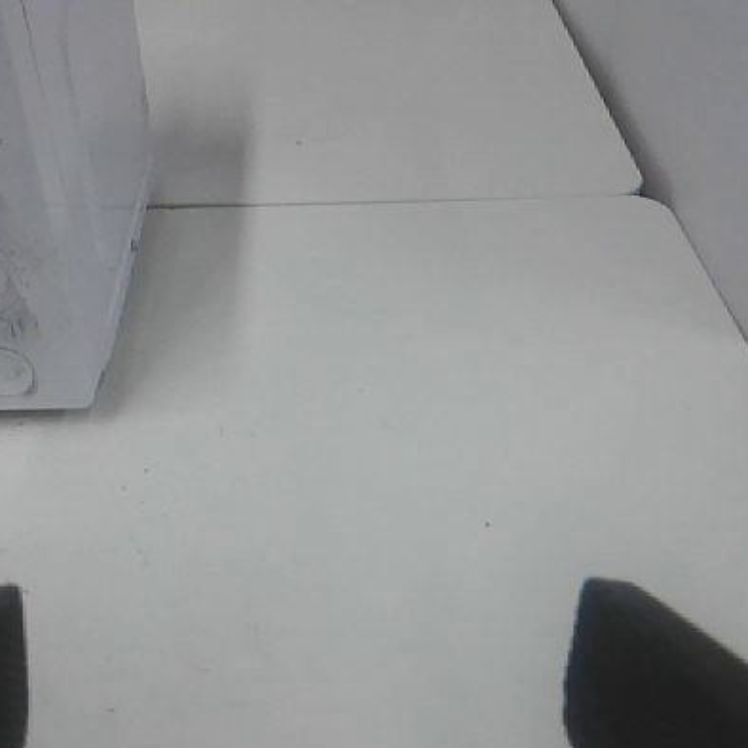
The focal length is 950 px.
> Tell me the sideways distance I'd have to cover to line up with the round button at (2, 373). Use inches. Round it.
Left by 6 inches
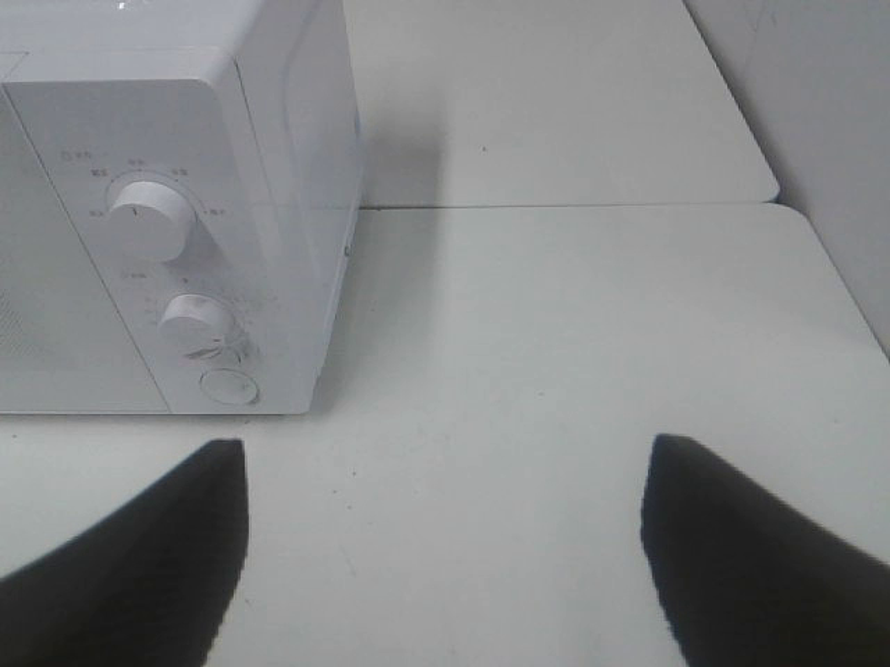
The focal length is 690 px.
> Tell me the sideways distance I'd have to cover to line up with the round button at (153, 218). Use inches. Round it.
Left by 5 inches
